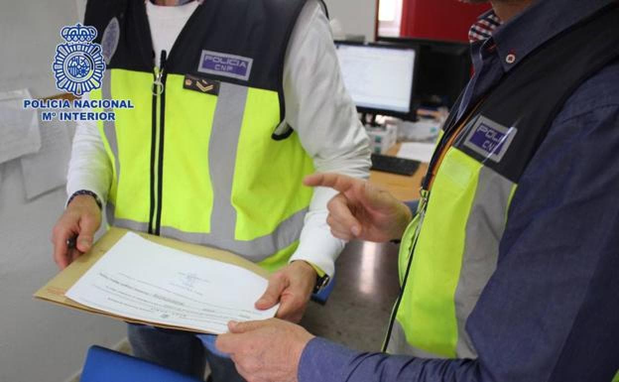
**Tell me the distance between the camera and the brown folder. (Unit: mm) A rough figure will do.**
Approx. 1042 millimetres.

